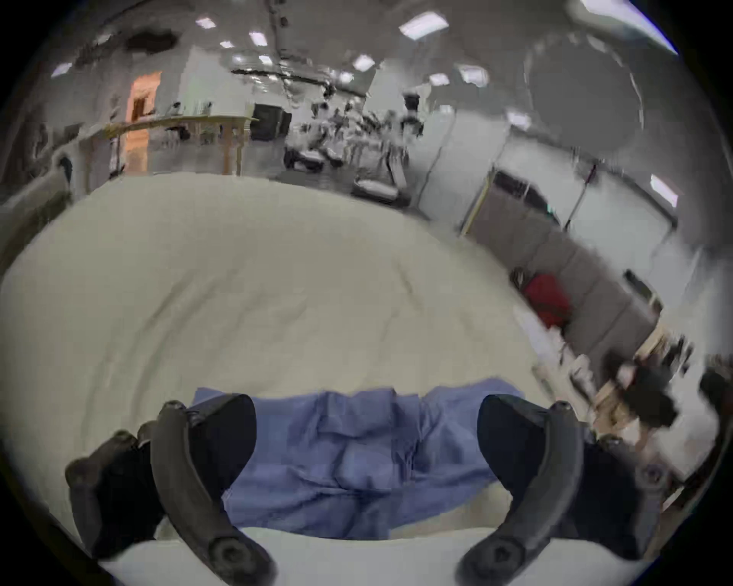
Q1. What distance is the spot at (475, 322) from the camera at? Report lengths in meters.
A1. Approximately 0.485m.

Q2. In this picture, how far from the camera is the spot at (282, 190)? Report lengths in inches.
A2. Approximately 29.7in.

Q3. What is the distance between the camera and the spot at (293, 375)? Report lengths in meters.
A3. Approximately 0.236m.

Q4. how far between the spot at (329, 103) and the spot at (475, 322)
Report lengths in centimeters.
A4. Approximately 372.7cm.

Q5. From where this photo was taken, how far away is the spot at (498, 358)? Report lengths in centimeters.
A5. Approximately 40.7cm.

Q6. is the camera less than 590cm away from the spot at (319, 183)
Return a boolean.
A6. True

